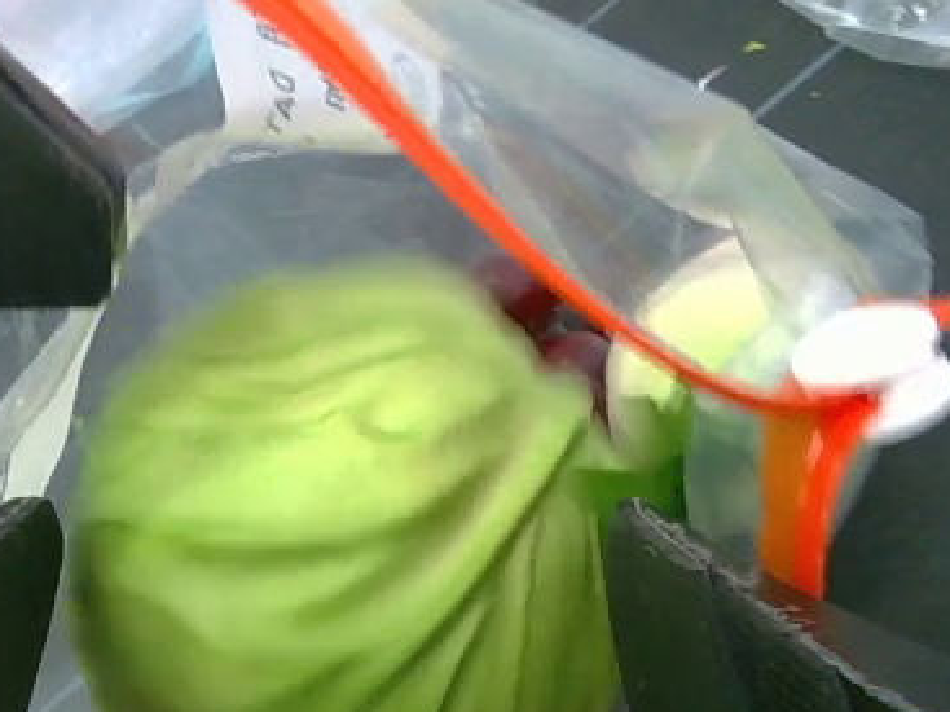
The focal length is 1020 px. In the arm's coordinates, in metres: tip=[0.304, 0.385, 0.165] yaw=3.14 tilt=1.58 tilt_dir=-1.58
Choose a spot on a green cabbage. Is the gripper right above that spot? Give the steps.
Green cabbage: pixel (340, 599)
Spot straight below the gripper: (324, 535)
Error right in the picture ≈ 0.006 m
Error up in the picture ≈ -0.016 m
Picture right, in the arm's axes = (cos(yaw), sin(yaw)) = (cos(3.14), sin(3.14)) = (-1.000, 0.002)
Picture up, in the arm's axes = (-sin(yaw), cos(yaw)) = (-0.002, -1.000)
Move = error right × picture right + error up × picture up = 0.006 × (-1.000, 0.002) + (-0.016) × (-0.002, -1.000) = (-0.006, 0.016) m
Goal = tip + move = (0.304, 0.385) + (-0.006, 0.016) = (0.298, 0.401) m
Length of the move = √((-0.006)² + 0.016²) = 0.017 m
Lined up (within 0.02 m)? 0.017 < 0.02, so yes
